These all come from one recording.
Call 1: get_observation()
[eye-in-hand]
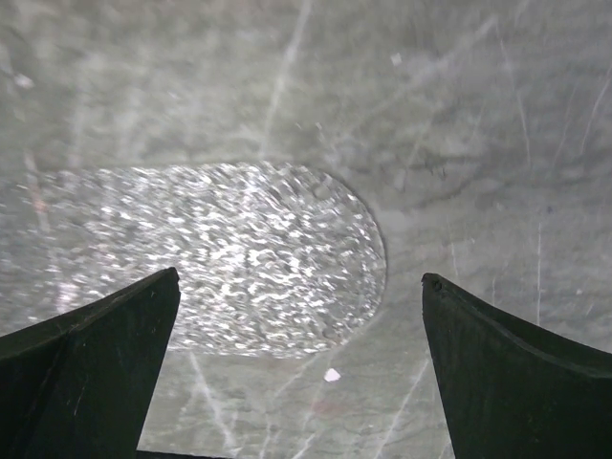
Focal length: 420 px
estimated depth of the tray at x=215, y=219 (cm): 23.6
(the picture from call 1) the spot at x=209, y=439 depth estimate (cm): 28.8
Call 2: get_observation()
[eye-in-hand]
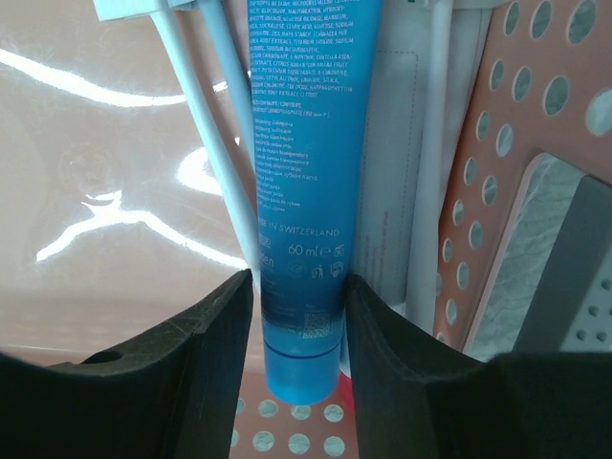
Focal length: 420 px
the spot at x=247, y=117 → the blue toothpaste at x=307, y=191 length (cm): 4.1
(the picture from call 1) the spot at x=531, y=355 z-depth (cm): 7.4
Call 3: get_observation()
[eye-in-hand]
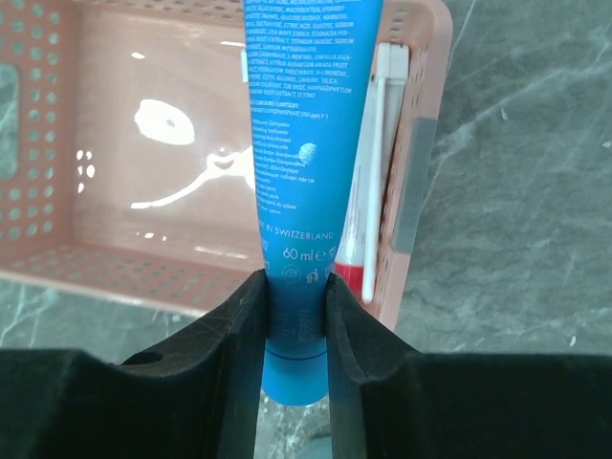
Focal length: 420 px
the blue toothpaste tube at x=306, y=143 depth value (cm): 11.6
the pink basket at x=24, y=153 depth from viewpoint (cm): 30.9
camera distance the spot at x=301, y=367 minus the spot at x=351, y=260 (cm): -16.2
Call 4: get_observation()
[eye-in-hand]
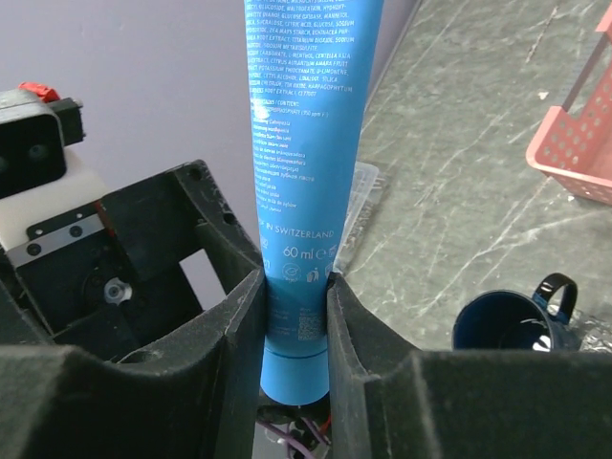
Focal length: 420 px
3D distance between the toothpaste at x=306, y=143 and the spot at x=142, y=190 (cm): 14.2
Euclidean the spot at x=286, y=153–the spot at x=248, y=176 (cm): 65.6
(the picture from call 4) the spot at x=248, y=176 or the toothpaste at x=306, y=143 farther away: spot at x=248, y=176
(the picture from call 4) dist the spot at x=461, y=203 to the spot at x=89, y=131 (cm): 54.3
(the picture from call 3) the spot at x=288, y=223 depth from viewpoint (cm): 12.5
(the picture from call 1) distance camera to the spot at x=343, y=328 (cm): 24.3
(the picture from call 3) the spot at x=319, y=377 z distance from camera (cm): 14.5
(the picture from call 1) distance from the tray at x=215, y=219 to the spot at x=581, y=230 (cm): 19.2
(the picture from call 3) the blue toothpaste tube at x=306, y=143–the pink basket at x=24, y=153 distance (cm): 28.6
